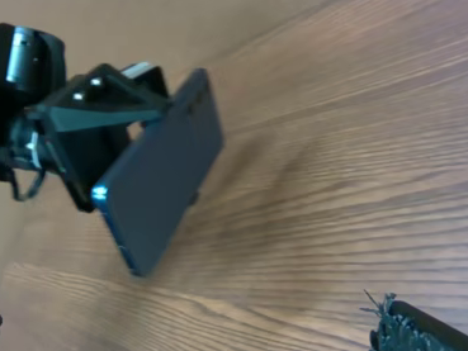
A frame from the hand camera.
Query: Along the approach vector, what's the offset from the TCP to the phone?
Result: Roughly 0.158 m ahead of the tips.
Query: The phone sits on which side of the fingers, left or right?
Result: Looks like left.
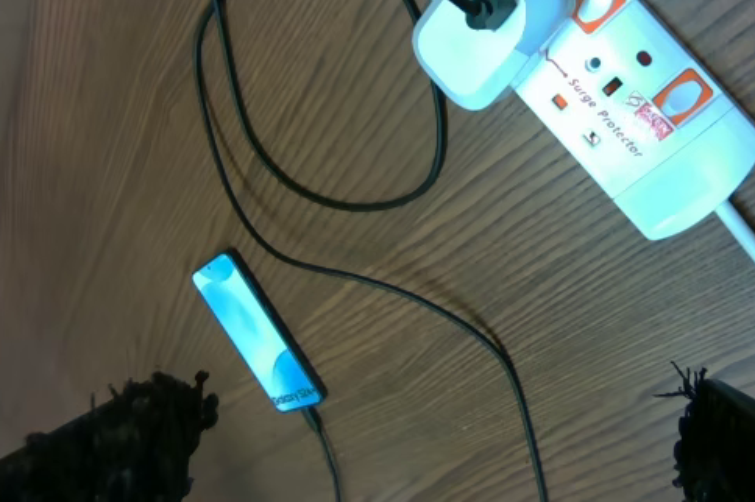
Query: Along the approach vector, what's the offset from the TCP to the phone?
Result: Roughly 0.304 m ahead of the tips.
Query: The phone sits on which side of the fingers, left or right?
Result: Looks like left.
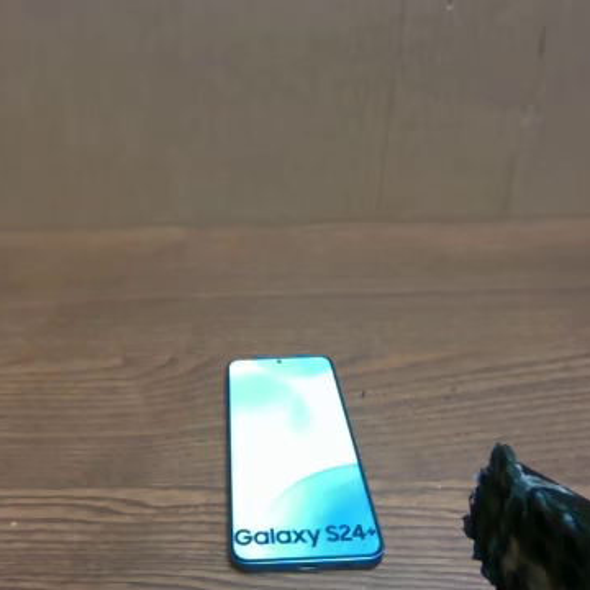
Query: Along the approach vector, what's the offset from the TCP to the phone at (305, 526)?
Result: Roughly 0.117 m ahead of the tips.
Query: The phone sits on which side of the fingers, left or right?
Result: Looks like right.
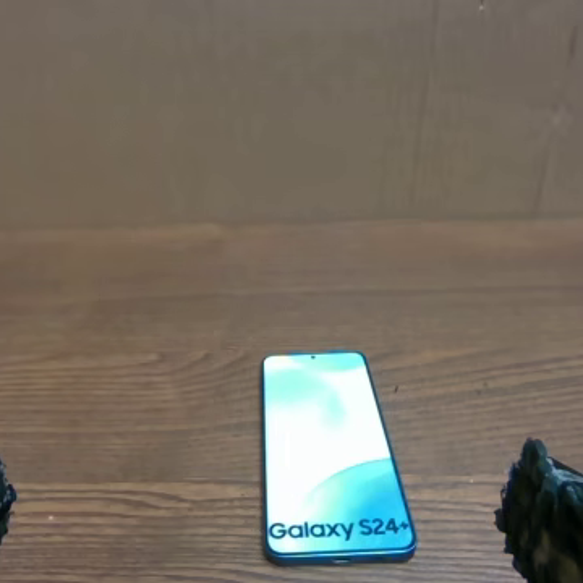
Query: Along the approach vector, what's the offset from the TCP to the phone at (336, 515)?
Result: Roughly 0.119 m ahead of the tips.
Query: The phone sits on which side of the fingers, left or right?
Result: Looks like right.
